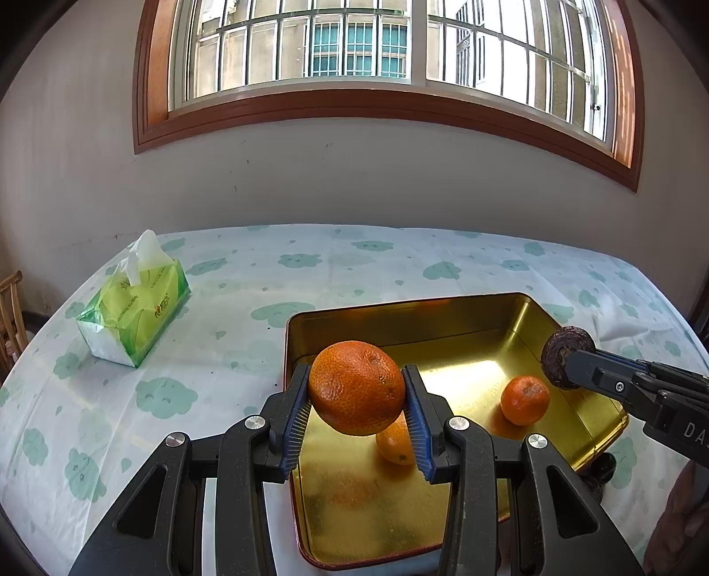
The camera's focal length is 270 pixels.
Q1. Judging by depth only, is the spot at pixel (190, 418) nearer to the viewer than the spot at pixel (374, 150)?
a: No b: Yes
A1. b

Q2. whether the spot at pixel (375, 341) is farther from the viewer than the spot at pixel (213, 428)
a: No b: Yes
A2. b

Q3. Where along the depth axis is the spot at pixel (554, 282), counting from the camera?
a: 37 cm b: 77 cm
A3. a

Q4. Please estimate how far the spot at pixel (190, 418) lies from the spot at pixel (316, 482).
a: 11 cm b: 5 cm
A4. a

Q5. How far does the camera sit from the spot at pixel (316, 482)?
a: 15 cm b: 26 cm
A5. a

Q6. What's the depth to the spot at pixel (332, 402)?
a: 3 cm b: 6 cm c: 10 cm
A6. c

